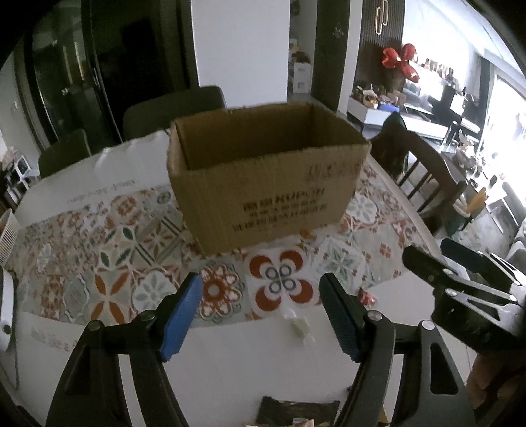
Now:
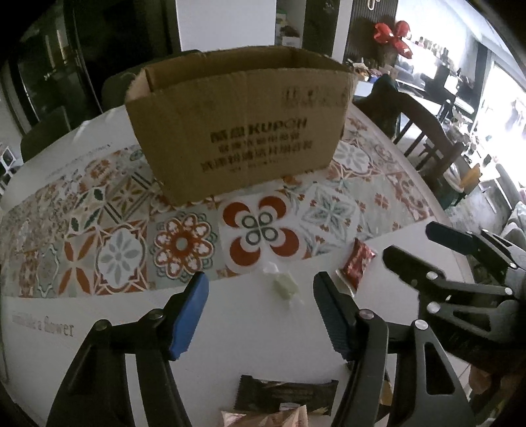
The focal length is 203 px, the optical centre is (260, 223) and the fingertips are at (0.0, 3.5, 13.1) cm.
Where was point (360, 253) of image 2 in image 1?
[363, 300]
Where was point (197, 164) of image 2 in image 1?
[229, 225]
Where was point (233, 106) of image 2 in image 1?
[264, 183]
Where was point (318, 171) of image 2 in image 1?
[331, 225]
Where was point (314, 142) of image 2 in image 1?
[329, 203]
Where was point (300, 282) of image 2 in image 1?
[313, 324]
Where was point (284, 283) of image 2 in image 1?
[300, 326]
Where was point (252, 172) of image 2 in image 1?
[274, 230]
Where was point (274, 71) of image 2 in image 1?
[301, 153]
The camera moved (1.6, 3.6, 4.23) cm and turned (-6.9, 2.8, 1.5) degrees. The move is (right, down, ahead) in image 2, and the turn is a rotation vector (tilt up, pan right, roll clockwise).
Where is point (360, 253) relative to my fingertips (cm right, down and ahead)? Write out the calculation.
Match in image 1: (363, 300)
Lens distortion: too large to triangulate
Estimated depth: about 19.2 cm
Right of the camera: about 10.5 cm
Down from the camera: about 3.1 cm
From the fingertips = (right, down, depth) - fingertips = (10.5, 3.1, 19.2) - (0.0, 3.5, 13.1) = (10.5, -0.4, 6.1) cm
Is that point where the fingertips would close? no
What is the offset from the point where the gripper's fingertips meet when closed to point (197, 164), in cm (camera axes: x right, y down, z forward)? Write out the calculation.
Match in image 1: (229, 225)
Lens distortion: too large to triangulate
Estimated depth: about 19.3 cm
Right of the camera: about -6.5 cm
Down from the camera: about -6.1 cm
From the fingertips = (right, down, depth) - fingertips = (-6.5, -6.1, 19.3) - (0.0, 3.5, 13.1) = (-6.5, -9.6, 6.2) cm
Is that point where the fingertips would close? no
